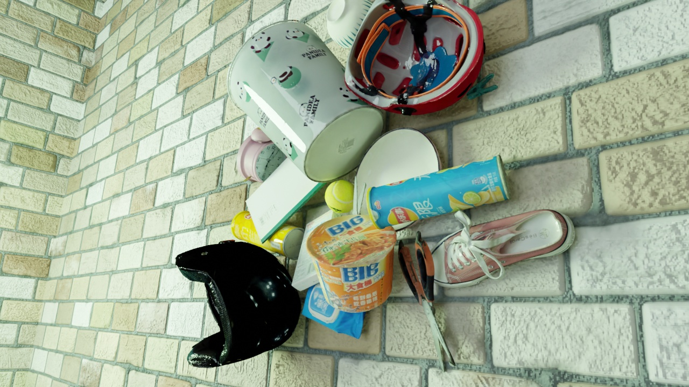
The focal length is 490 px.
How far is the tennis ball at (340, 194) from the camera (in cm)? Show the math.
Edges: (340, 179), (340, 213)
Real size parallel to the image plane ≈ 6.6 cm
Apparent size = 213 − 179 = 34 px
Depth = focal length × real size / apparent size = 490 × 6.6 / 34 = 95.1 cm
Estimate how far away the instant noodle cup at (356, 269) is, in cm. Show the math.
Edges: (353, 214), (353, 312)
Real size parallel to the image plane ≈ 16.6 cm
Apparent size = 312 − 214 = 98 px
Depth = focal length × real size / apparent size = 490 × 16.6 / 98 = 83.0 cm
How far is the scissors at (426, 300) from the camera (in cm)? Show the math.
Edges: (401, 241), (445, 371)
Real size parallel to the image plane ≈ 21.8 cm
Apparent size = √((445 − 401)² + (371 − 241)²) = 137 px
Depth = focal length × real size / apparent size = 490 × 21.8 / 137 = 78.0 cm
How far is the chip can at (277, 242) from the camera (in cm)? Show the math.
Edges: (231, 223), (301, 245)
Real size parallel to the image plane ≈ 16.4 cm
Apparent size = √((301 − 231)² + (245 − 223)²) = 73 px
Depth = focal length × real size / apparent size = 490 × 16.4 / 73 = 110.1 cm
